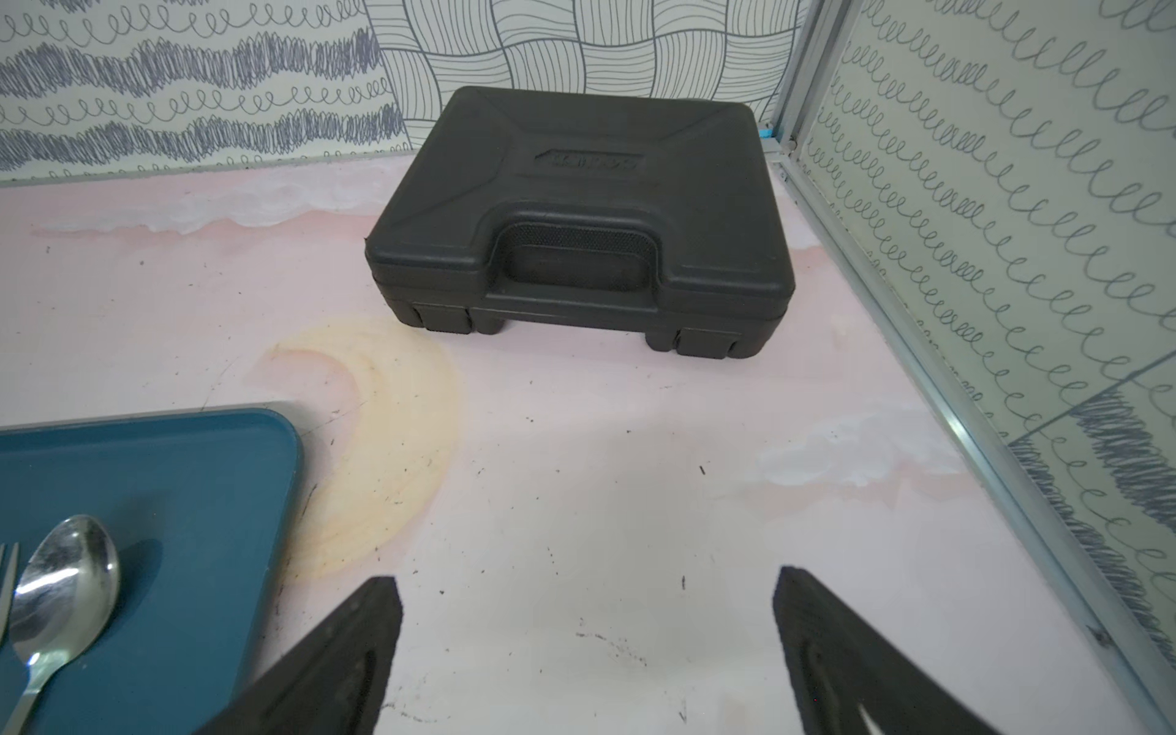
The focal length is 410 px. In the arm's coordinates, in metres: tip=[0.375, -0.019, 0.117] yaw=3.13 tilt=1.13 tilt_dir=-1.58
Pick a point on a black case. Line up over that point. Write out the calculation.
Black case: pixel (583, 209)
Spot straight below the gripper: (582, 648)
Offset right in the image ~ -0.002 m
Offset up in the image ~ 0.192 m
Image right, in the arm's axes = (cos(yaw), sin(yaw)) = (cos(3.13), sin(3.13)) = (-1.000, 0.012)
Image up, in the arm's axes = (-sin(yaw), cos(yaw)) = (-0.012, -1.000)
Move = offset right * image right + offset up * image up = -0.002 * (-1.000, 0.012) + 0.192 * (-0.012, -1.000) = (0.000, -0.192) m
New position = tip + move = (0.375, -0.019) + (0.000, -0.192) = (0.375, -0.211) m
Length of the move = sqrt(0.000**2 + (-0.192)**2) = 0.192 m
Lined up to begin with (within 0.02 m)? 0.192 >= 0.02, so no
